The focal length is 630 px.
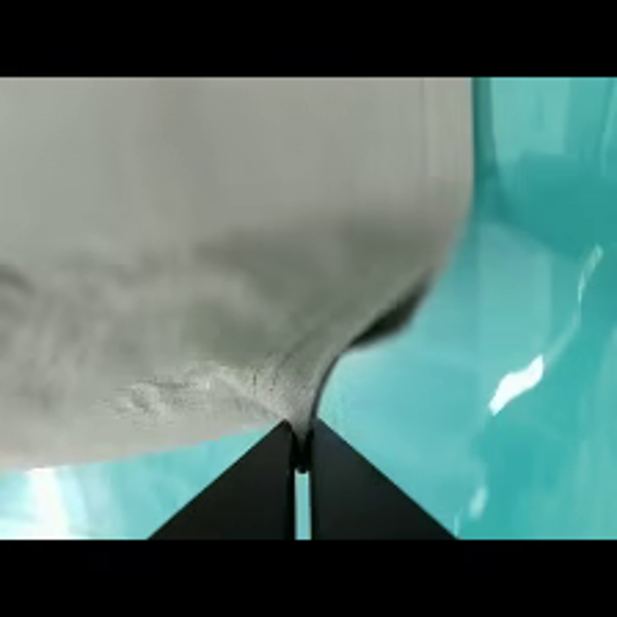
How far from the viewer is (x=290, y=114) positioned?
233mm

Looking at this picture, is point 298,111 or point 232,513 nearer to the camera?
point 232,513

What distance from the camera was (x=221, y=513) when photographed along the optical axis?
0.362ft

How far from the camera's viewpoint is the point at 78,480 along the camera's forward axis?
39.0 cm

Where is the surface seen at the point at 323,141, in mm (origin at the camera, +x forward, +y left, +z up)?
(233, -21, 74)

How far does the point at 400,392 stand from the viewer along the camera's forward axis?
0.277 m

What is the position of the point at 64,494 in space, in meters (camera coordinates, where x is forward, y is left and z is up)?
(0.401, 0.129, -0.096)

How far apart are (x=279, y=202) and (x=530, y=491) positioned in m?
0.162

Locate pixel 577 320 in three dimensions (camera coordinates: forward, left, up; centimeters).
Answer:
(23.6, -11.5, 0.8)

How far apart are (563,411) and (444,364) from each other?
0.049m

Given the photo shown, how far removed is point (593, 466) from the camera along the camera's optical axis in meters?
0.254

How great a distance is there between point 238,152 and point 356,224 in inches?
2.10

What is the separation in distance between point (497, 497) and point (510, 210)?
0.412 ft

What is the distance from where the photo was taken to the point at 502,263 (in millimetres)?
238

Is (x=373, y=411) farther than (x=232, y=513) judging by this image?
Yes

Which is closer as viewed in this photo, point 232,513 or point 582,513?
point 232,513

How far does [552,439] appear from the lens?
25.7cm

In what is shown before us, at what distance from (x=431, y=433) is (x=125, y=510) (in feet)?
0.656

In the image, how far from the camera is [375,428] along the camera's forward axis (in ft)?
0.950

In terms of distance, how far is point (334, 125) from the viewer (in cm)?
23.0

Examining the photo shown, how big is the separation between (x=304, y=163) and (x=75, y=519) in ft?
0.930
